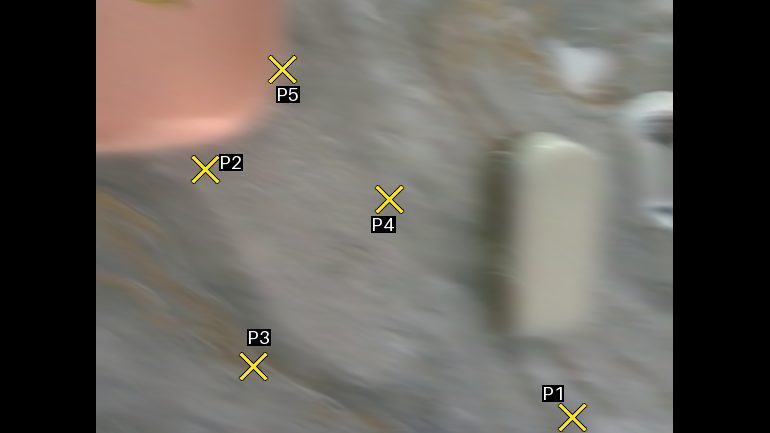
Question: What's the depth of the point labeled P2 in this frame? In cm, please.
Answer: About 18.7 centimeters.

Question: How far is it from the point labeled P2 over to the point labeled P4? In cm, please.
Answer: About 6.2 centimeters.

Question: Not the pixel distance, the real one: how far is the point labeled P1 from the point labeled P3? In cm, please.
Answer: About 11.5 centimeters.

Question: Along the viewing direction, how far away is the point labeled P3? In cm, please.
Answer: About 19.6 centimeters.

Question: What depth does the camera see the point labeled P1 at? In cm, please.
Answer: About 21.1 centimeters.

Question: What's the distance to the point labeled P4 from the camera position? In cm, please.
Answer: About 19.5 centimeters.

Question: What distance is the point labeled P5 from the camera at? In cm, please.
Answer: About 18.7 centimeters.

